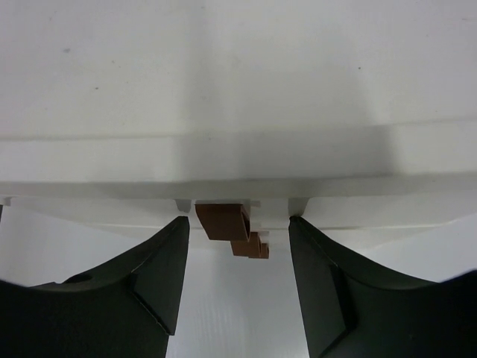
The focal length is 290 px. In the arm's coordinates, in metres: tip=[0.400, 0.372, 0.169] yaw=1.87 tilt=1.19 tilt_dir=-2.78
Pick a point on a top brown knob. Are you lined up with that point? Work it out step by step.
Top brown knob: pixel (221, 221)
Spot straight below the gripper: (238, 225)
Offset right in the picture ≈ -0.006 m
Offset up in the picture ≈ -0.001 m
Picture right, in the arm's axes = (cos(yaw), sin(yaw)) = (cos(1.87), sin(1.87)) = (-0.295, 0.956)
Picture up, in the arm's axes = (-sin(yaw), cos(yaw)) = (-0.956, -0.295)
Move = offset right × picture right + offset up × picture up = -0.006 × (-0.295, 0.956) + (-0.001) × (-0.956, -0.295) = (0.003, -0.005) m
Target = tip + move = (0.400, 0.372) + (0.003, -0.005) = (0.403, 0.367) m
Distance to move = √(0.003² + (-0.005)²) = 0.006 m
Lined up (within 0.02 m)? 0.006 < 0.02, so yes
